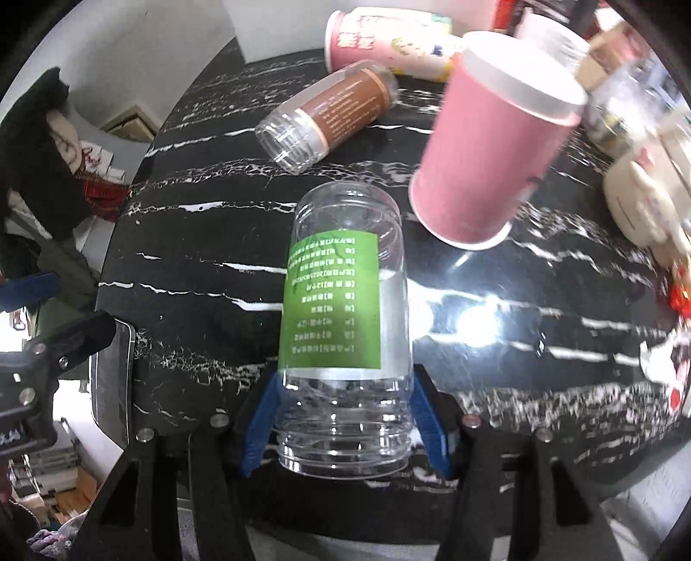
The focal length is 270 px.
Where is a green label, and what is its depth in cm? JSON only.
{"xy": [329, 324], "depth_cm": 9.1}
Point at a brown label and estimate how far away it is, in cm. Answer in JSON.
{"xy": [351, 104], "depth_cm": 16.5}
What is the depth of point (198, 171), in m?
0.231
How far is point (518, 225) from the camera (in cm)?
18.1
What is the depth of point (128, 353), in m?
0.197
